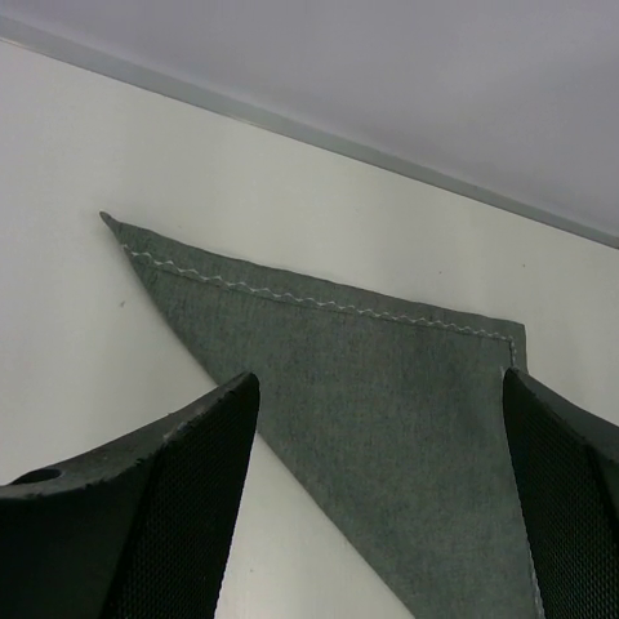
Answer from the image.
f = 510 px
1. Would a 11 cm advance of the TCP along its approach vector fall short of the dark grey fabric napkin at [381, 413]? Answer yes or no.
yes
